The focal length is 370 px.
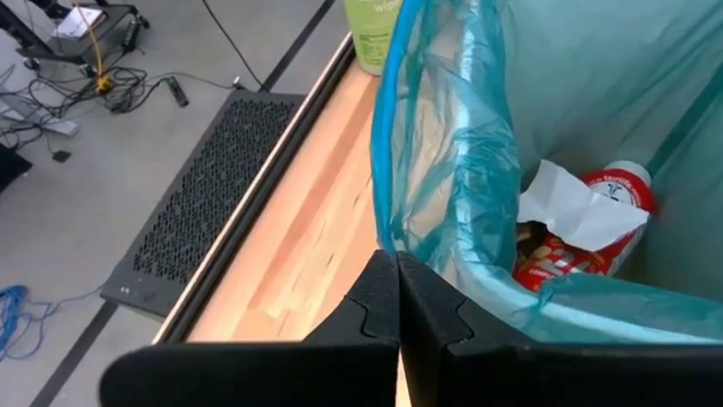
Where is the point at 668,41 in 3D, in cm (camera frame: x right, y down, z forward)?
(20.8, -10.9, 24.8)

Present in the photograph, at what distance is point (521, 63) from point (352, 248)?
289 millimetres

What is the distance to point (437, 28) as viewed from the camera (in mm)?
196

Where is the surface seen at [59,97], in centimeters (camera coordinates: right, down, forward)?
(-182.3, -64.1, 224.4)

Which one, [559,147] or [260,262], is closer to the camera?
[559,147]

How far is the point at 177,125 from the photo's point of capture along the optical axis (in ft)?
6.369

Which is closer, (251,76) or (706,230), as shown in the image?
(706,230)

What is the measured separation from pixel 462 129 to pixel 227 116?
924 millimetres

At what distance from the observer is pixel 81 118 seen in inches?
84.60

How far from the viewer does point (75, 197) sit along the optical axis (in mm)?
1787

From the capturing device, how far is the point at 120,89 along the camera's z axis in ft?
7.286

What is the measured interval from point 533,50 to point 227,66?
2.208 metres

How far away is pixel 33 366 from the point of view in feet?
4.388

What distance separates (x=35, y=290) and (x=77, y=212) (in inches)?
14.86

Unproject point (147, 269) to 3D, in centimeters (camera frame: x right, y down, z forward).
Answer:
(-43.4, 13.5, 75.5)

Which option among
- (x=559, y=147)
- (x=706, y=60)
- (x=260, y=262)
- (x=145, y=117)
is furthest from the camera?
(x=145, y=117)

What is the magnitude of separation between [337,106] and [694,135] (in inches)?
18.37

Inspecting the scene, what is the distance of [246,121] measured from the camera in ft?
3.113

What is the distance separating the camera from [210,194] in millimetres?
834

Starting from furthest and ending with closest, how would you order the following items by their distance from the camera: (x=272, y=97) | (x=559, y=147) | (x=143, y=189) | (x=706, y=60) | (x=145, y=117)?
(x=145, y=117)
(x=143, y=189)
(x=272, y=97)
(x=559, y=147)
(x=706, y=60)

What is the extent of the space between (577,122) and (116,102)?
248.4cm

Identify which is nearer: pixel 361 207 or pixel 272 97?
pixel 361 207

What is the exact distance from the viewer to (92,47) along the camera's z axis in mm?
2335
